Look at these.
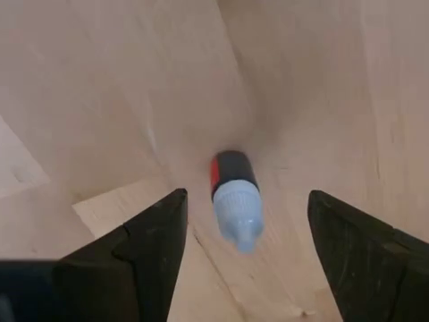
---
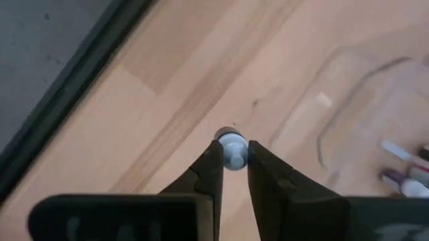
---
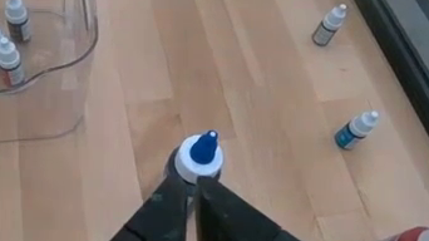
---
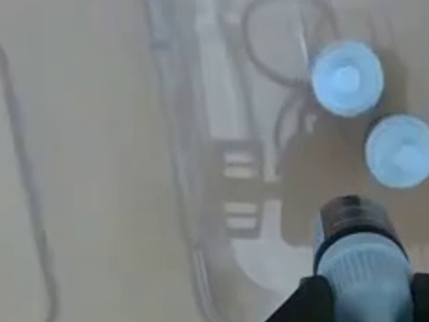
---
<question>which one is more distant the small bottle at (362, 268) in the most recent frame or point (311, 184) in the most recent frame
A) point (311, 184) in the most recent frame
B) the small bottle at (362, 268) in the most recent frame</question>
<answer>A) point (311, 184) in the most recent frame</answer>
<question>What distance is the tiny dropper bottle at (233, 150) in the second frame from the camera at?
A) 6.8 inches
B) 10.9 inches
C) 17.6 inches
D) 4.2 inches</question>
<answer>D) 4.2 inches</answer>
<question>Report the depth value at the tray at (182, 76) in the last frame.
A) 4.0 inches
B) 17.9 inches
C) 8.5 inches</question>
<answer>C) 8.5 inches</answer>
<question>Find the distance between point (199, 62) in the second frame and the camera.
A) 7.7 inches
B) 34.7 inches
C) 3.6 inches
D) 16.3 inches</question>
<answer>A) 7.7 inches</answer>
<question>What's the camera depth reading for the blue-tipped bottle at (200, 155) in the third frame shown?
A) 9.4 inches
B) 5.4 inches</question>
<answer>A) 9.4 inches</answer>
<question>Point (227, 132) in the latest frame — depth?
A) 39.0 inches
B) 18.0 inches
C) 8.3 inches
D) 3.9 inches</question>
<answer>C) 8.3 inches</answer>
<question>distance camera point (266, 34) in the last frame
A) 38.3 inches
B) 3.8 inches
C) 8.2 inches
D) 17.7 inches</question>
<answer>C) 8.2 inches</answer>
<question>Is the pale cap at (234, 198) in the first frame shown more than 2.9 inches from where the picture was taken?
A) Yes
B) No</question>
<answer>A) Yes</answer>
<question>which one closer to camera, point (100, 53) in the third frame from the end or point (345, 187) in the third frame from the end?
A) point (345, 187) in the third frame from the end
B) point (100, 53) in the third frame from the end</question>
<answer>B) point (100, 53) in the third frame from the end</answer>
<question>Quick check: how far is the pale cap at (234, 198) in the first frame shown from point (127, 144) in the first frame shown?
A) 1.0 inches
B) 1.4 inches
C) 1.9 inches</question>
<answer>C) 1.9 inches</answer>
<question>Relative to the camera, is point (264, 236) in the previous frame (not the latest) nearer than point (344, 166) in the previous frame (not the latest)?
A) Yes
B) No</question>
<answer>A) Yes</answer>
